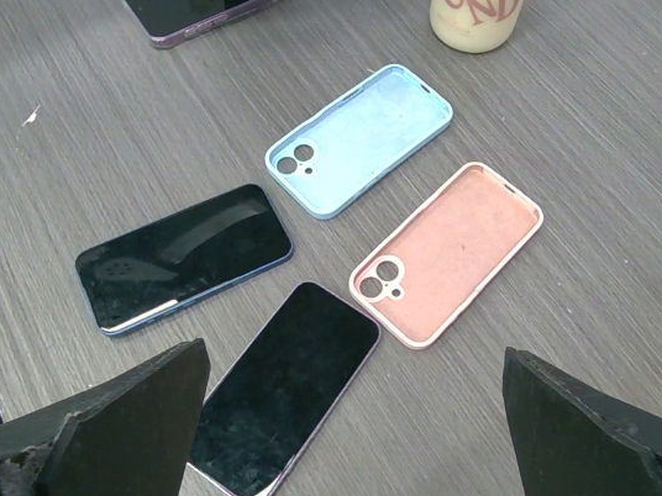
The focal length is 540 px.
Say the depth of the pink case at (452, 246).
40.1 cm
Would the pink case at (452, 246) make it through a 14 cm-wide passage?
yes
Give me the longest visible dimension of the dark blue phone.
14.6 cm
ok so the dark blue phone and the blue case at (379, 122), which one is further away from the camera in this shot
the blue case
